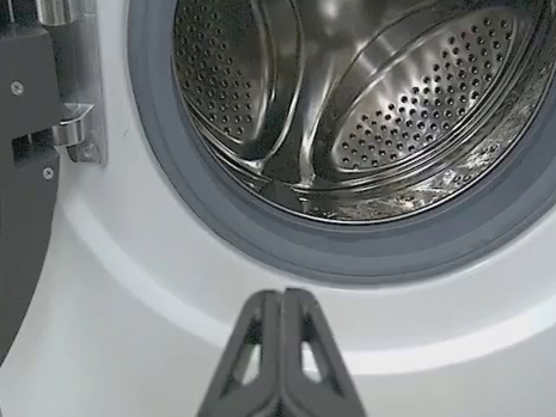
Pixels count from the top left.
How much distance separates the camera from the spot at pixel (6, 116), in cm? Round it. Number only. 34
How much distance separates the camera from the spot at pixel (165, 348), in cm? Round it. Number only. 48
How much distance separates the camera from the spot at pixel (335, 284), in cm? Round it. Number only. 48
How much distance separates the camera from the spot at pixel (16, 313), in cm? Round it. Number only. 38
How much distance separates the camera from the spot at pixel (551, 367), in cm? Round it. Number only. 48
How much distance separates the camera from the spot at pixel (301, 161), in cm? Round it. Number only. 82
